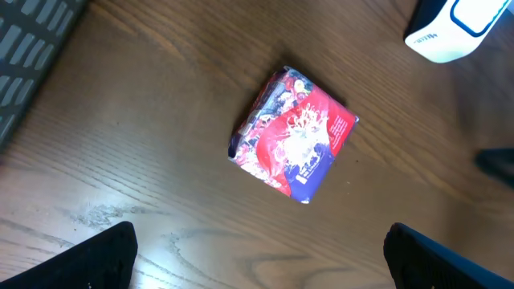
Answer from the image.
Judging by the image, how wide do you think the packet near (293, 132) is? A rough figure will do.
My estimate is 119 millimeters.

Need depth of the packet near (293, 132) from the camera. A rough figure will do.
Depth: 300 millimeters.

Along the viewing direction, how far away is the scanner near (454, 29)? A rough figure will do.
Roughly 359 millimeters from the viewpoint.

